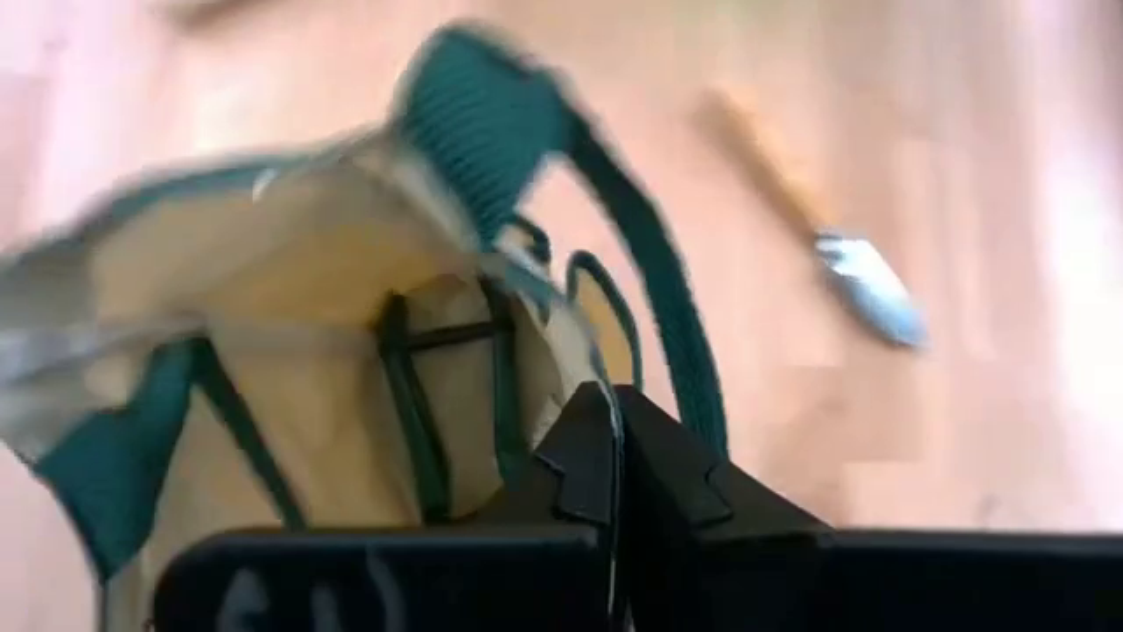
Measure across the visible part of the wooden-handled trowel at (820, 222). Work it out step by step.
Physical span ≈ 17.4 cm
Edge pixels: (718, 89), (915, 345)
Span in the image = √((915 − 718)² + (345 − 89)²) = 323 px
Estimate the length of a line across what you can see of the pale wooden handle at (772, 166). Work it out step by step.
Physical span ≈ 9.4 cm
Edge pixels: (718, 90), (819, 231)
Span in the image = √((819 − 718)² + (231 − 90)²) = 173 px
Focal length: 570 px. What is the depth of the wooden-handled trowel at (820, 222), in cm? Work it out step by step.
Depth = focal length × physical span / span in the image = 570 × 17.4 / 323 = 30.7 cm
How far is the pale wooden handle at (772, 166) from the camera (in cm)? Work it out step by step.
Depth = focal length × physical span / span in the image = 570 × 9.4 / 173 = 31.0 cm
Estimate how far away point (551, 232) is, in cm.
27.7
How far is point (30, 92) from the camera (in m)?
0.243
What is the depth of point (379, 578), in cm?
3.4
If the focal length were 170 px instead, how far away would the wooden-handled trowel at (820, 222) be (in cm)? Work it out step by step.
Depth = focal length × physical span / span in the image = 170 × 17.4 / 323 = 9.2 cm
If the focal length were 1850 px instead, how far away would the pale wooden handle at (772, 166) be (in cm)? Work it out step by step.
Depth = focal length × physical span / span in the image = 1850 × 9.4 / 173 = 100.5 cm
